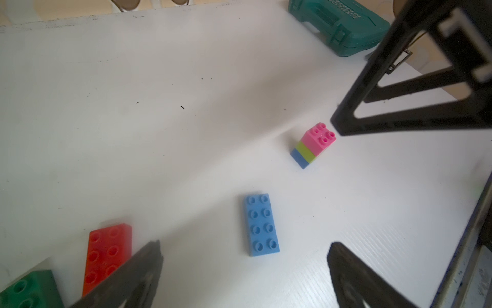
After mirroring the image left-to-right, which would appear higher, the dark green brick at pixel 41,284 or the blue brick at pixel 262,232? the blue brick
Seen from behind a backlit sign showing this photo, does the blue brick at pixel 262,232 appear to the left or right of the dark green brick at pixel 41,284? left
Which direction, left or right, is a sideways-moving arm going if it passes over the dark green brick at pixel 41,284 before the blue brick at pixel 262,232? right
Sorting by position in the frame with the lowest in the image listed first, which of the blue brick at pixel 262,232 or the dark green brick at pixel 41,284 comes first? the dark green brick
